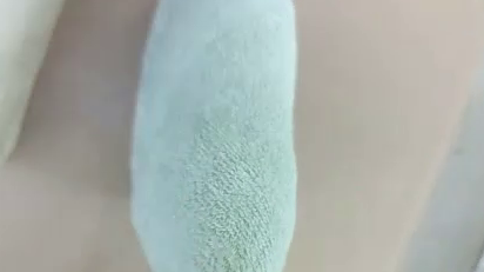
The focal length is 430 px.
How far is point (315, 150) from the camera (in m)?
0.335
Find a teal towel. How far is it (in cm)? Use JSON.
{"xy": [214, 168], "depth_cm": 15.0}
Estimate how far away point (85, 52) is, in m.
0.277
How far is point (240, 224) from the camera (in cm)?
14.1
